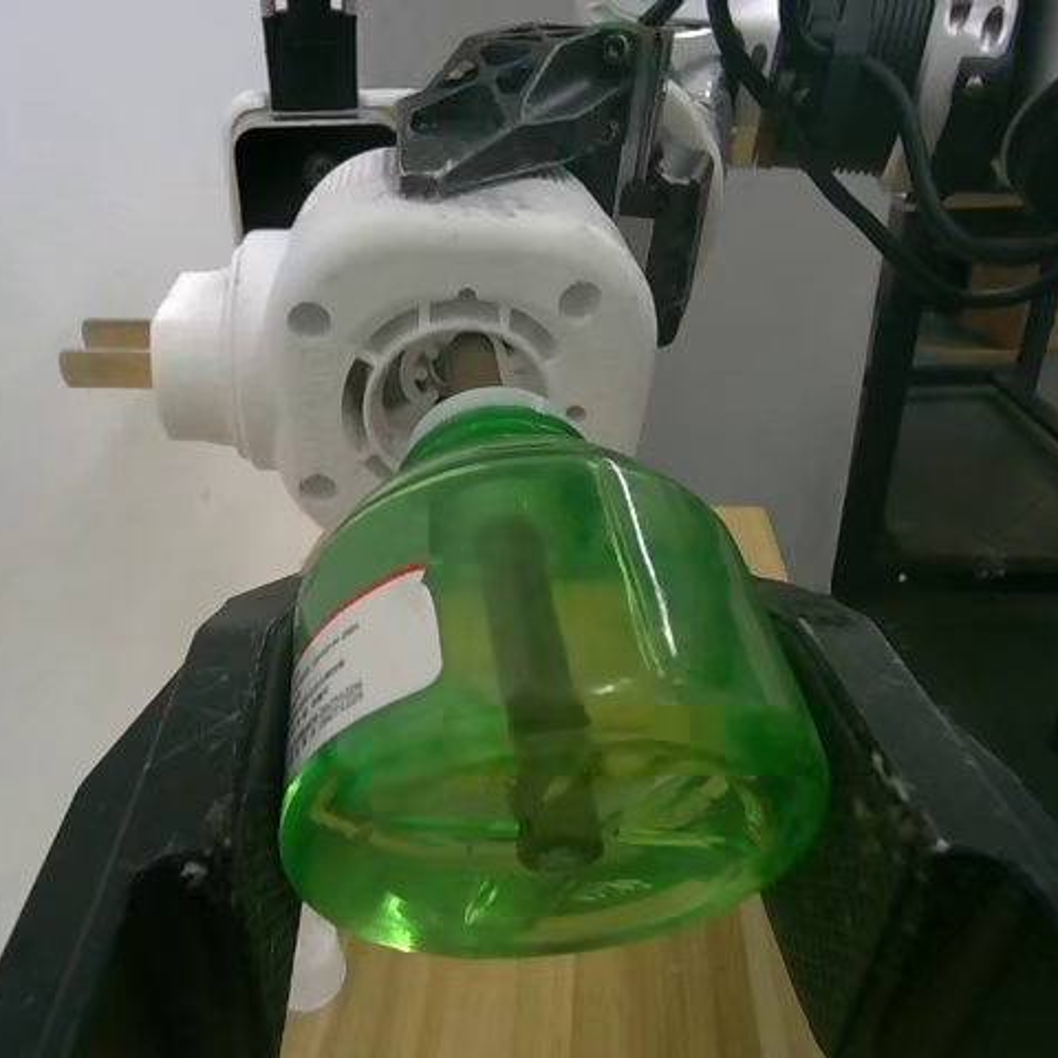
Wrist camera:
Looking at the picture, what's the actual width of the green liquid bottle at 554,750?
about 0.039 m
